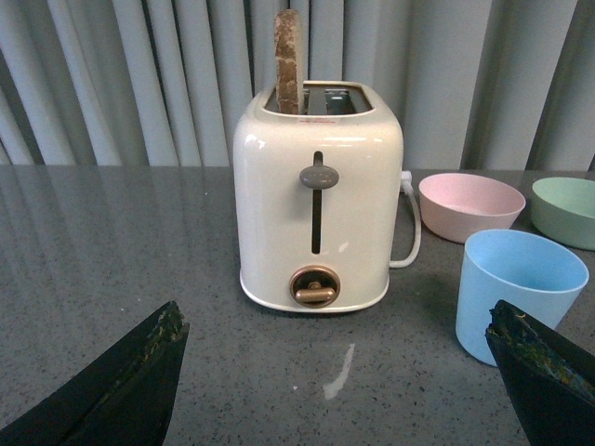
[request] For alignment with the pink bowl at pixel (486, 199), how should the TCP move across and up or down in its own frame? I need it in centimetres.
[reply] It's 22.9 cm to the right and 13.1 cm down.
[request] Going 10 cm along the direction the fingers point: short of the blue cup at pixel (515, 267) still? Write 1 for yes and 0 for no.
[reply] 1
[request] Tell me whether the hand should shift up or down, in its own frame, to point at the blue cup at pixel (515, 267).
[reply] For pointing at the blue cup at pixel (515, 267), the required vertical shift in gripper coordinates is down.
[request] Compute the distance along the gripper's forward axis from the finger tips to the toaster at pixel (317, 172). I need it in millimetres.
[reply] That'd be 134 mm.
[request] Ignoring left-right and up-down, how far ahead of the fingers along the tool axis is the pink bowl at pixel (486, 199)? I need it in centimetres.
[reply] 34.2 cm ahead.
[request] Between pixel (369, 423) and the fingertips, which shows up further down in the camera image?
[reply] In the camera image, pixel (369, 423) appears further down.
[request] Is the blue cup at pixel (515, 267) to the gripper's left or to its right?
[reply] Hmm, right.
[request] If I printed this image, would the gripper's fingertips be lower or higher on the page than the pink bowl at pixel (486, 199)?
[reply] In the image, the gripper's fingertips appear lower than the pink bowl at pixel (486, 199).
